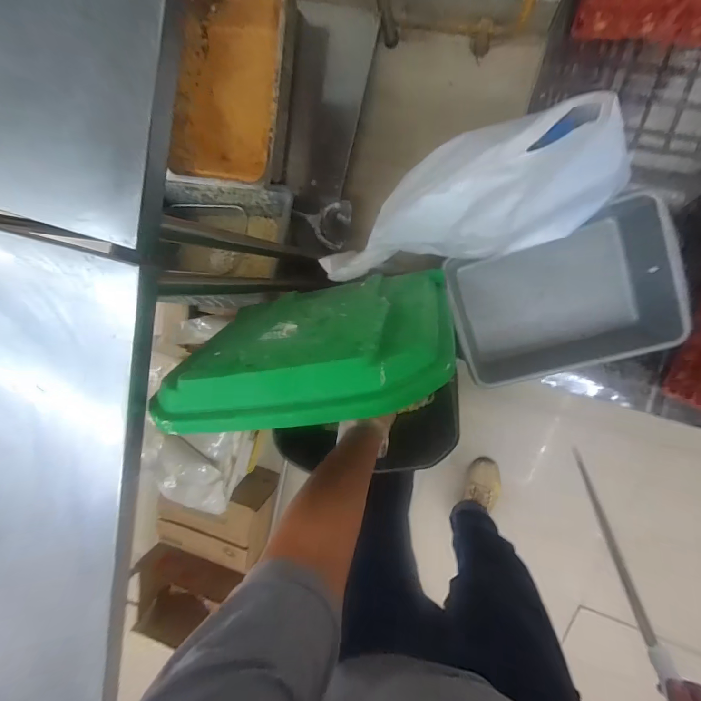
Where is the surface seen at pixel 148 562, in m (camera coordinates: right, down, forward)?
(-0.724, 0.760, 1.293)

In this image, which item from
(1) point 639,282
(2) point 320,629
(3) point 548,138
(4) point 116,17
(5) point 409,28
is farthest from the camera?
(5) point 409,28

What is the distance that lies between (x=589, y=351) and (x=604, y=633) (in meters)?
0.90

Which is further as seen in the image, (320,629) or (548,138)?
(548,138)

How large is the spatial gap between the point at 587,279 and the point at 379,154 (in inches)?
29.62

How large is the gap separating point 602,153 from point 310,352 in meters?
0.64

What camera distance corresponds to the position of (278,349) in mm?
436

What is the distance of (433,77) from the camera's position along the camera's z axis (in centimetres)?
108.3

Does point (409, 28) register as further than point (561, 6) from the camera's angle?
Yes

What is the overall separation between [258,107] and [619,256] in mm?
1025

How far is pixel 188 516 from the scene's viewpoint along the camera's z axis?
1.32 metres

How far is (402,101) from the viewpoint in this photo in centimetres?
112.7

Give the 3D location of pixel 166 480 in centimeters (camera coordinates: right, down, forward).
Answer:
(-51.1, 35.9, 100.1)

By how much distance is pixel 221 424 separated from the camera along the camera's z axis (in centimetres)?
39.9

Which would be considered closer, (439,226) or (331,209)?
(439,226)

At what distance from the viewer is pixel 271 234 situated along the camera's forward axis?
1066 mm

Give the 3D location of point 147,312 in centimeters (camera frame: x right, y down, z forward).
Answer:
(-23.3, -4.4, 41.4)

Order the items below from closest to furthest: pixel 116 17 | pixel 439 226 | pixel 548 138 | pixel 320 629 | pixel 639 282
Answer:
pixel 320 629 → pixel 116 17 → pixel 548 138 → pixel 439 226 → pixel 639 282

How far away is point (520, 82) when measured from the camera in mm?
1010

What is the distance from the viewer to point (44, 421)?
49.5 cm

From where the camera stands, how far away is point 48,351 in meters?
0.46

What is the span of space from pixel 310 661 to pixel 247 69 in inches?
49.27

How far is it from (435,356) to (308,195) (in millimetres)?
877
